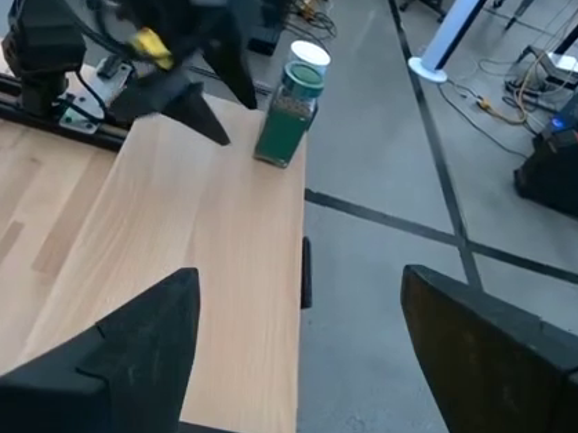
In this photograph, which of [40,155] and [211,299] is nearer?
[211,299]

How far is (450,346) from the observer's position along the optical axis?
0.086 meters

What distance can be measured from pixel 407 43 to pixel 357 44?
53.1 centimetres

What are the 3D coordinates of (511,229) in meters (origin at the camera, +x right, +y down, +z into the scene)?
(1.091, 0.064, 2.284)

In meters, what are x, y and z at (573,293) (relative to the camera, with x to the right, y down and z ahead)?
(1.288, 0.348, 2.122)

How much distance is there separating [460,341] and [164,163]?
40.9 cm

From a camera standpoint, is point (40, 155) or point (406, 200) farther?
point (406, 200)

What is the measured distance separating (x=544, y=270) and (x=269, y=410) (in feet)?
7.182

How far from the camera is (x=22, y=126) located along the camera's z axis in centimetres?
59.9

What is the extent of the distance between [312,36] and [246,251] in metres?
2.855

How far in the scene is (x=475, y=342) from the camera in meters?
0.078

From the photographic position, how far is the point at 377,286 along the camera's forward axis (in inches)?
67.90

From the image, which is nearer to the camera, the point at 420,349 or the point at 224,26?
the point at 420,349

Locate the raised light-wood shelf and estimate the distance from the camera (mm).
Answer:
(191, 229), 408 mm

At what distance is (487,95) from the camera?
3286 millimetres

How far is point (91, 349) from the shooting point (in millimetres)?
64

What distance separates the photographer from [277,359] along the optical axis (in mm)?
356

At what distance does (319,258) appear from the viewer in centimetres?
170.8
